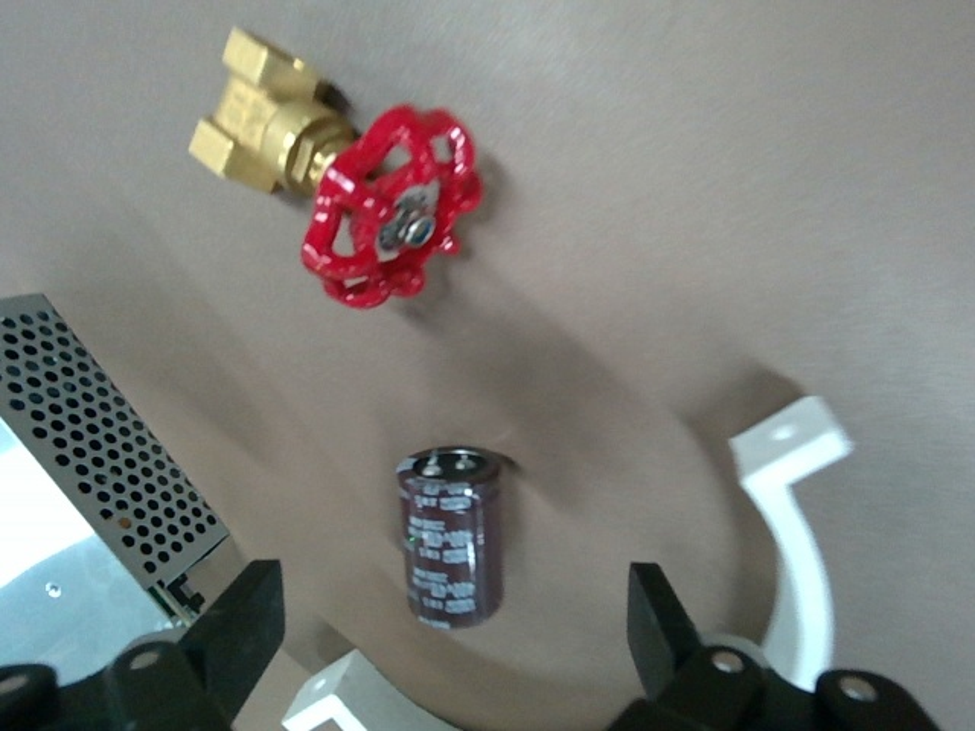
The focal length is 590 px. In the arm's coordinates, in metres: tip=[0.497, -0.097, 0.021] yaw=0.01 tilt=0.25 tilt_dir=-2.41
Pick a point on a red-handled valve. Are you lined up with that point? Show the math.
Red-handled valve: at (387, 207)
Going straight down, the gripper lands at: (457, 590)
Offset right in the picture ~ -0.007 m
Offset up in the picture ~ 0.104 m
Picture right, in the arm's axes = (cos(yaw), sin(yaw)) = (cos(0.01), sin(0.01)) = (1.000, 0.010)
Picture up, in the arm's axes = (-sin(yaw), cos(yaw)) = (-0.010, 1.000)
Move = offset right * picture right + offset up * picture up = -0.007 * (1.000, 0.010) + 0.104 * (-0.010, 1.000) = (-0.008, 0.104) m
Target = tip + move = (0.497, -0.097) + (-0.008, 0.104) = (0.489, 0.007) m
Distance to move = sqrt((-0.008)**2 + 0.104**2) = 0.104 m
Lined up (within 0.02 m)? 0.104 >= 0.02, so no
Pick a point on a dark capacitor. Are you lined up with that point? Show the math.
Dark capacitor: at (451, 533)
Going straight down, the gripper lands at: (457, 590)
Offset right in the picture ~ -0.001 m
Offset up in the picture ~ 0.017 m
Picture right, in the arm's axes = (cos(yaw), sin(yaw)) = (cos(0.01), sin(0.01)) = (1.000, 0.010)
Picture up, in the arm's axes = (-sin(yaw), cos(yaw)) = (-0.010, 1.000)
Move = offset right * picture right + offset up * picture up = -0.001 * (1.000, 0.010) + 0.017 * (-0.010, 1.000) = (-0.001, 0.017) m
Target = tip + move = (0.497, -0.097) + (-0.001, 0.017) = (0.496, -0.080) m
Distance to move = sqrt((-0.001)**2 + 0.017**2) = 0.017 m
Lined up (within 0.02 m)? 0.017 < 0.02, so yes
